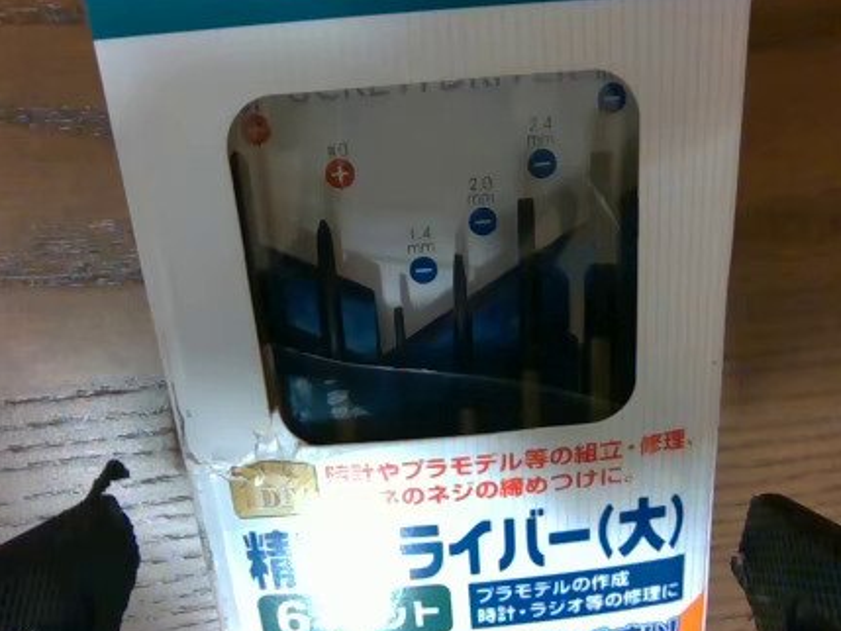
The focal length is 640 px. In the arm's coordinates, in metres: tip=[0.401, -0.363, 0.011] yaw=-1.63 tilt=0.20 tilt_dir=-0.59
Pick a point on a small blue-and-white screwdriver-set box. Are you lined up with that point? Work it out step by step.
Small blue-and-white screwdriver-set box: pixel (426, 144)
Spot straight below the gripper: (429, 550)
Error right in the image ≈ 0.000 m
Error up in the image ≈ 0.058 m
Image right, in the arm's axes = (cos(yaw), sin(yaw)) = (cos(-1.63), sin(-1.63)) = (-0.059, -0.998)
Image up, in the arm's axes = (-sin(yaw), cos(yaw)) = (0.998, -0.059)
Move = error right × image right + error up × image up = 0.000 × (-0.059, -0.998) + 0.058 × (0.998, -0.059) = (0.058, -0.003) m
Goal = tip + move = (0.401, -0.363) + (0.058, -0.003) = (0.459, -0.366) m
Distance to move = √(0.058² + (-0.003)²) = 0.058 m
Lined up (within 0.02 m)? 0.058 ≥ 0.02, so no
